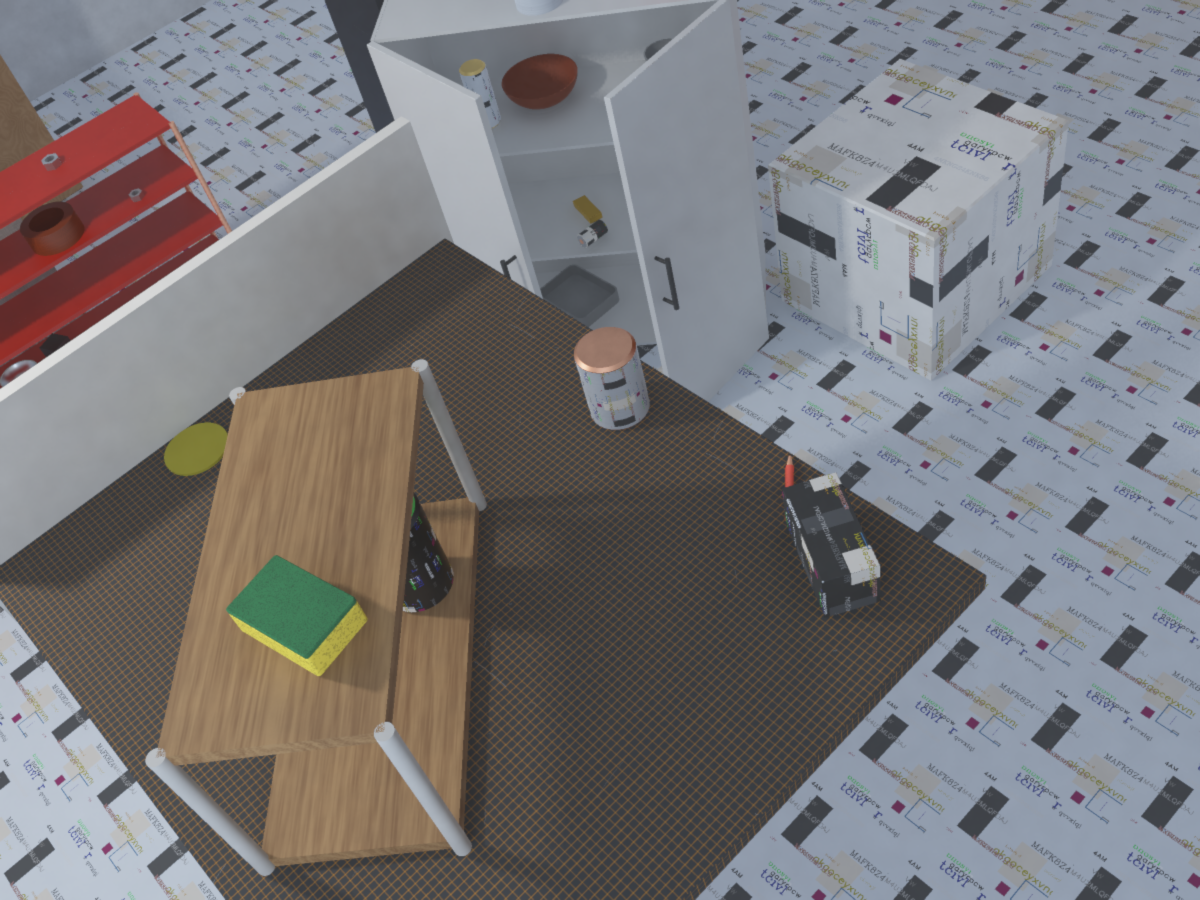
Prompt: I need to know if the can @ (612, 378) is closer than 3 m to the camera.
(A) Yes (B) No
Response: (A) Yes

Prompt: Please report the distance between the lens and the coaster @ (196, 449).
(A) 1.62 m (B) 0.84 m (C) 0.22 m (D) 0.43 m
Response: (A) 1.62 m

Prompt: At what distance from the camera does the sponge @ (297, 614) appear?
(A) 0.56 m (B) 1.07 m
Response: (B) 1.07 m

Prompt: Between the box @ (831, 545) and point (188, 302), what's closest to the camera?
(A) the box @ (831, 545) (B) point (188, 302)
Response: (A) the box @ (831, 545)

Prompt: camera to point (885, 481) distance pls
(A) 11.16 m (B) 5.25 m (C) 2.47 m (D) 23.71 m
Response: (C) 2.47 m

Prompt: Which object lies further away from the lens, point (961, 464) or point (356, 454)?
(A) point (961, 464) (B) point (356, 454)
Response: (A) point (961, 464)

